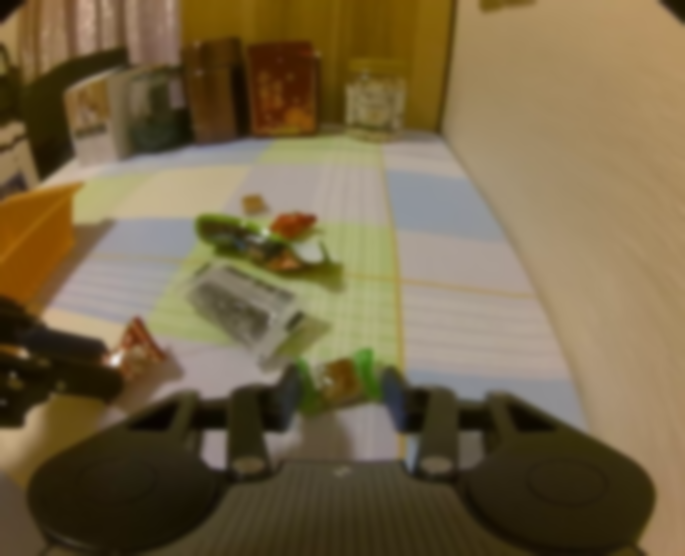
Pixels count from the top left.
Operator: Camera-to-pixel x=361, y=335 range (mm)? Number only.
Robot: 196
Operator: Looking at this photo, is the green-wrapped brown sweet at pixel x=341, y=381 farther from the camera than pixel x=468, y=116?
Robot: no
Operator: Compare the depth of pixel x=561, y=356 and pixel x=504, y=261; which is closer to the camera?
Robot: pixel x=561, y=356
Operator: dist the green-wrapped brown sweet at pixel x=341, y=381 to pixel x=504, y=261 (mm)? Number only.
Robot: 191
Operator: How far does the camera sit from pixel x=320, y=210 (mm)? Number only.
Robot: 308
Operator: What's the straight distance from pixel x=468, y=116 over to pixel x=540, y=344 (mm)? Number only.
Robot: 363
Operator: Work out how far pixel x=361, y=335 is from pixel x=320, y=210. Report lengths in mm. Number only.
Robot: 159
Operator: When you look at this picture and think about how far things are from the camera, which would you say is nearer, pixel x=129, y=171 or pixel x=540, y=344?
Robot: pixel x=540, y=344
